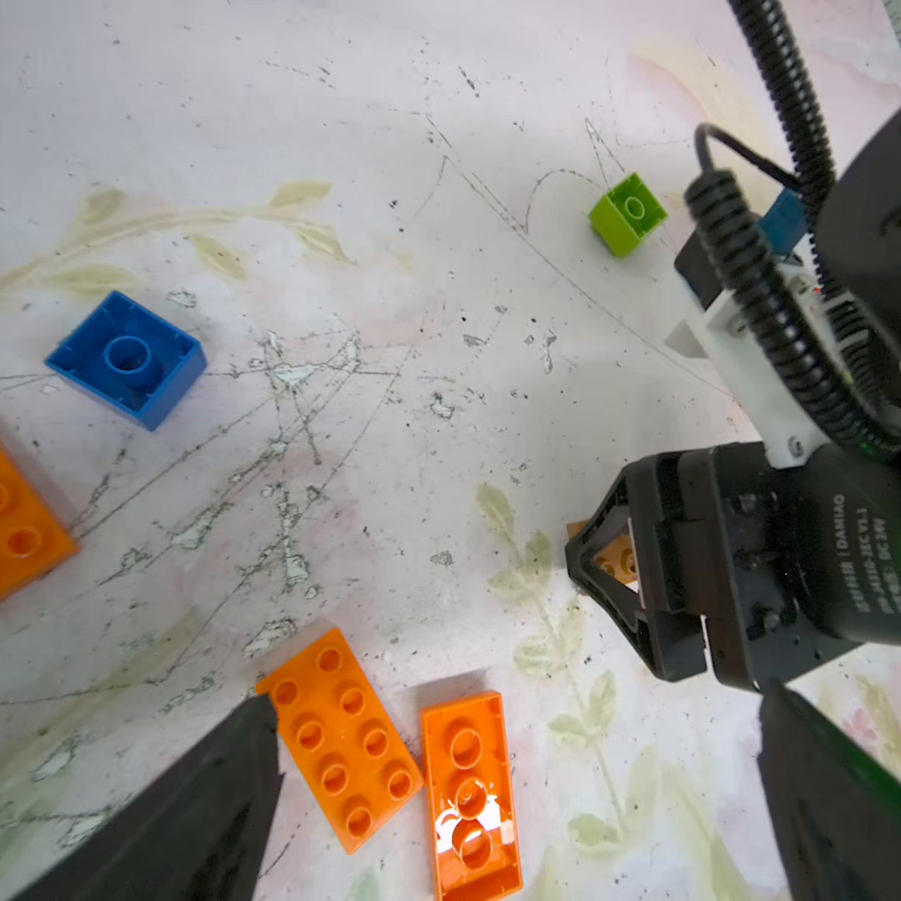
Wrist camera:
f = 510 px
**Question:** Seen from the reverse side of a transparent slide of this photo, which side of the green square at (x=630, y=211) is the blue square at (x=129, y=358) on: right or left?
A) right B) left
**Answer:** A

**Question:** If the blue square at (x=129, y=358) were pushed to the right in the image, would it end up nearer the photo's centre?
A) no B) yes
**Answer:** B

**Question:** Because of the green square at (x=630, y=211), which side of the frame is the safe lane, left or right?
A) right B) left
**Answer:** B

